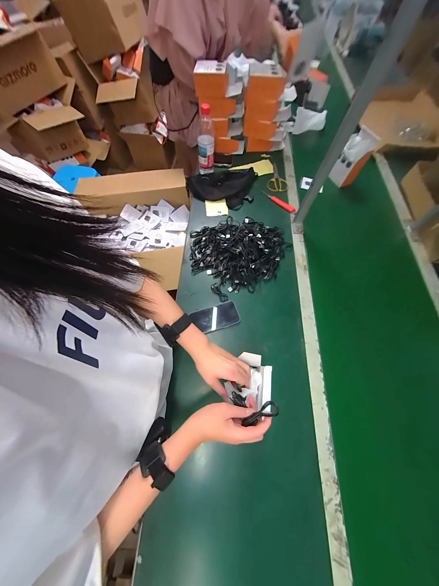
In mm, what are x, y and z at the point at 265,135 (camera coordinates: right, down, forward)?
(204, -694, 830)

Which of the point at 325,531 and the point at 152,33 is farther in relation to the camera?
the point at 152,33

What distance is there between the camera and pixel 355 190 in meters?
0.759

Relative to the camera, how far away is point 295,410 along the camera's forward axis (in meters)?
0.504

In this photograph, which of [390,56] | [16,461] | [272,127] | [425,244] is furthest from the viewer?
[272,127]

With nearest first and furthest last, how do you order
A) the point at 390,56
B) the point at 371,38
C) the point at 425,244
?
the point at 390,56
the point at 425,244
the point at 371,38

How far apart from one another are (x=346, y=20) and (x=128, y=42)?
140.0 centimetres

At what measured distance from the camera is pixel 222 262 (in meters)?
0.636

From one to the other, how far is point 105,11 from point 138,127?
1.901ft

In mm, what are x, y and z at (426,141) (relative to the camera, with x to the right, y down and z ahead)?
(1004, -735, 911)

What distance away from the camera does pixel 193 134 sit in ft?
3.392

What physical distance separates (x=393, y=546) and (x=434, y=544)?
0.085 meters

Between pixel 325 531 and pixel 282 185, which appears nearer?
pixel 325 531

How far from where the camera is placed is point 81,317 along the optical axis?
213 mm

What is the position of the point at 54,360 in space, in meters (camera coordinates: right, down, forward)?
(-0.155, 0.063, 0.176)

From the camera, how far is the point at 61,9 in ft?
3.567

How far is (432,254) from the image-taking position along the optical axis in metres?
0.653

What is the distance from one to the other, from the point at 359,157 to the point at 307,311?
2.093 feet

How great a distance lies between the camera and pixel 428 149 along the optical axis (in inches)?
33.92

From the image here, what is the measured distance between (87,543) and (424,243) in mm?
1076

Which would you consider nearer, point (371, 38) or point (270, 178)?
point (270, 178)

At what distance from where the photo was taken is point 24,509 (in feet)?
0.487

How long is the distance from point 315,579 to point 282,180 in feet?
3.790
